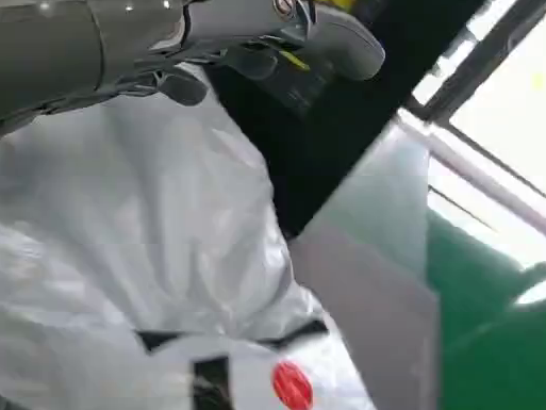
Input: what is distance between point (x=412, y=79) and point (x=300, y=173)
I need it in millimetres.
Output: 105 millimetres.
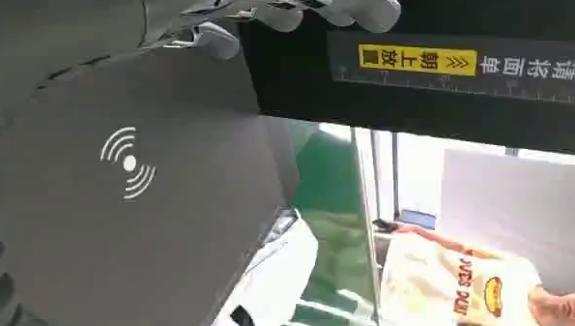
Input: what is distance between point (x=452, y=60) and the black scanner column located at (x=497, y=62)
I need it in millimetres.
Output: 30 millimetres.
